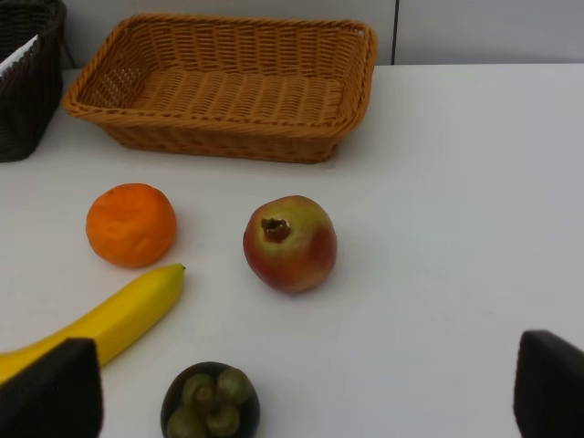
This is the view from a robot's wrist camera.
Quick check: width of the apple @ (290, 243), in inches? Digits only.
2.8
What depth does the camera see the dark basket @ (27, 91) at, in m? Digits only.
0.579
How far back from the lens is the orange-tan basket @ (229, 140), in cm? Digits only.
53.5
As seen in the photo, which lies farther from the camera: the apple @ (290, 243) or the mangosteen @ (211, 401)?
apple
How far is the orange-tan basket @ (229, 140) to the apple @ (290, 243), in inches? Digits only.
7.0
